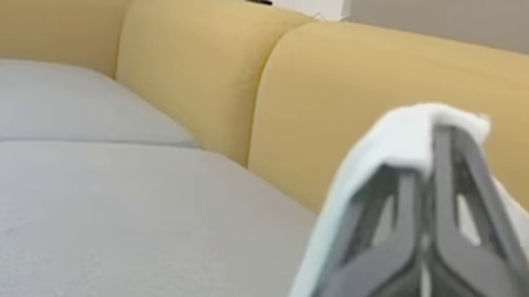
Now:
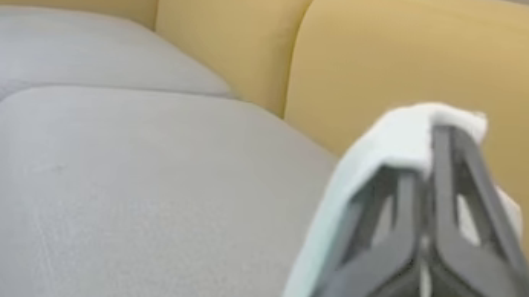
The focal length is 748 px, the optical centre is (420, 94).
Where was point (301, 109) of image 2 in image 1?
[265, 157]
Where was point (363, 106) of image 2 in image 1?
[327, 153]
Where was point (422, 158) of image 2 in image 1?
on the gripper
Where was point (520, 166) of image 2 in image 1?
hidden
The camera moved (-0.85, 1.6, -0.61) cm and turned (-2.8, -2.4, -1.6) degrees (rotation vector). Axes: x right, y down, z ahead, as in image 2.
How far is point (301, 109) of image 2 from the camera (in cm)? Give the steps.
Same point in image 1: (265, 157)
Lens distortion: small
Corrected for the turn = (265, 157) rotated by (2.8, 2.4, 1.6) degrees = (297, 116)
Disparity in y = 116 − 109 = 7 px, too small to triangulate
Estimated depth ≈ 164.2 cm
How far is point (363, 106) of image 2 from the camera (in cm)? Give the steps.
Same point in image 1: (327, 153)
Lens distortion: small
Corrected for the turn = (327, 153) rotated by (2.8, 2.4, 1.6) degrees = (358, 114)
Disparity in y = 114 − 106 = 8 px, too small to triangulate
Estimated depth ≈ 141.3 cm
